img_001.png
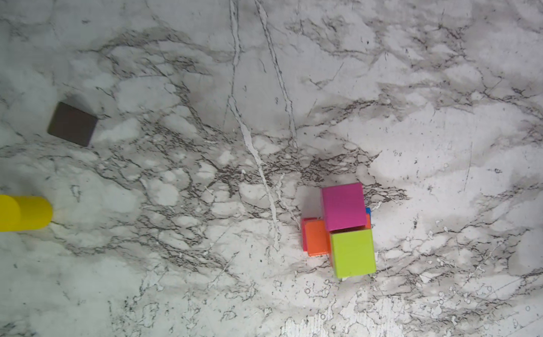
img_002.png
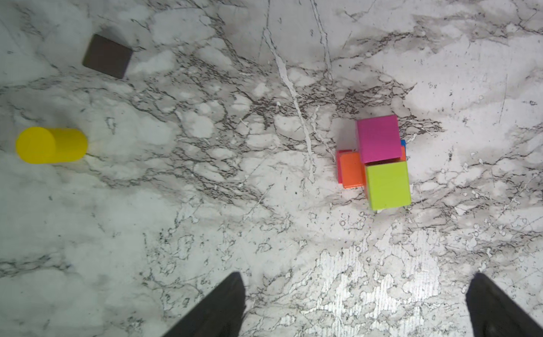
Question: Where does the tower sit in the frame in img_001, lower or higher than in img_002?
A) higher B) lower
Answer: B

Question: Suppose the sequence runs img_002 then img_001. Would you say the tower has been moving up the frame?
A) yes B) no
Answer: B

